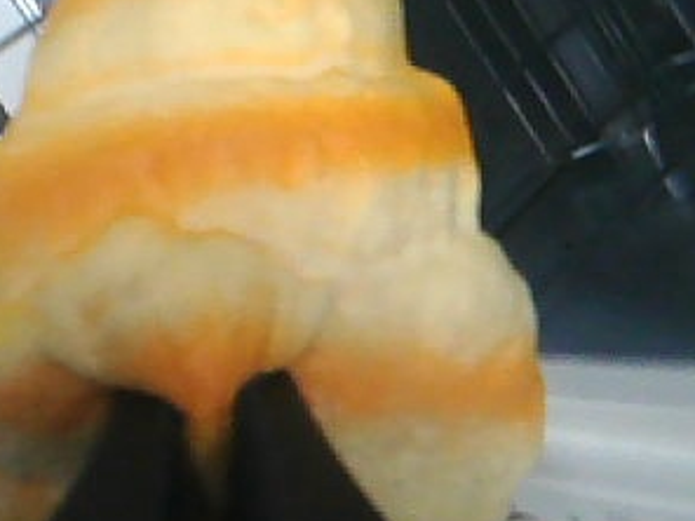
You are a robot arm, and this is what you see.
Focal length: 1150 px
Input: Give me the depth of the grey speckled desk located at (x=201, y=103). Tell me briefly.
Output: No grey speckled desk in view, so I can't say.
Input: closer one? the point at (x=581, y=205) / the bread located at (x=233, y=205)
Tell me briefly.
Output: The bread located at (x=233, y=205) is nearer the lens.
